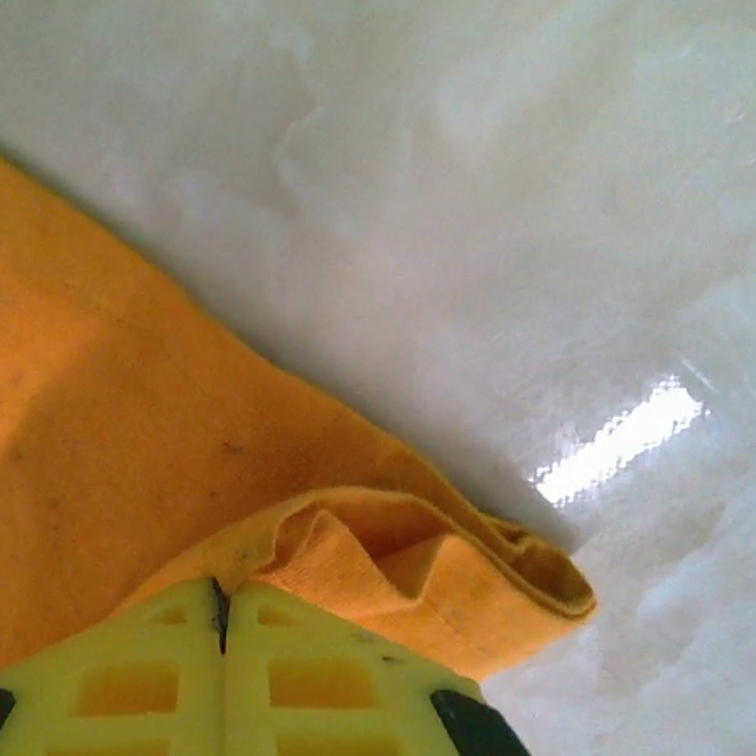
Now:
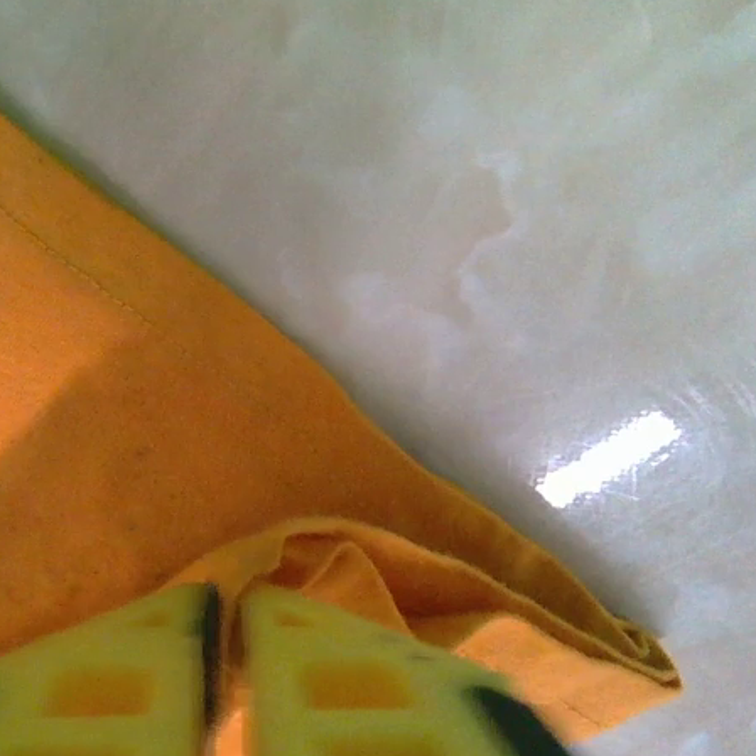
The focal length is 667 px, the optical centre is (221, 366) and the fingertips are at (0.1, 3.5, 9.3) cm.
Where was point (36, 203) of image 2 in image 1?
out of view
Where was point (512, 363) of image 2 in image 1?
[343, 250]
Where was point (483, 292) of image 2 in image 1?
[302, 178]
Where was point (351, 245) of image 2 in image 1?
[170, 142]
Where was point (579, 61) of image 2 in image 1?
out of view
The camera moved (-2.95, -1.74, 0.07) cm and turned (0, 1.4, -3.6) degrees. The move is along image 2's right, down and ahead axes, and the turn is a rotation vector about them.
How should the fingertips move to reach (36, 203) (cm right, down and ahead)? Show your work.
In image 1: out of view, so can't triangulate
Depth by eye ≈ 11.4 cm
Right of the camera = (x - centre x) × depth / focal length = (36 - 221) × 11.4 / 667 = -3.2 cm
Down from the camera = (y - centre y) × depth / focal length = (203 - 366) × 11.4 / 667 = -2.8 cm
Offset = (right, down, depth) - fingertips = (-3.2, -2.8, 11.4) - (0.1, 3.5, 9.3) = (-3.3, -6.3, 2.1) cm
If I closed now, would that point be between the fingertips? no
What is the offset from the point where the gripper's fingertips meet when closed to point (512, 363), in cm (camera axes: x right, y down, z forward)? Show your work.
In image 1: (343, 250)
Lens distortion: small
Without the rotation = (343, 250) rotated by (0, -1.4, 3.6) degrees = (333, 258)
Disparity in x = 333 - 512 = -179 px
Pixels from centre = 333 - 221 = 112 px
Depth = (focal length × move right - pixels from centre × move ahead) / disparity = (667 × (-2.95) - 112 × 0.07) / (-179) = (-1967.65 - 7.84) / (-179) = -1975.49 / (-179) = 11.0 cm
Right of the camera = (x - centre x) × depth / focal length = (512 - 221) × 11.0 / 667 = 4.8 cm
Down from the camera = (y - centre y) × depth / focal length = (363 - 366) × 11.0 / 667 = 0.0 cm
Offset = (right, down, depth) - fingertips = (4.8, 0.0, 11.0) - (0.1, 3.5, 9.3) = (4.7, -3.5, 1.7) cm
If I closed now, would that point be between the fingertips? no
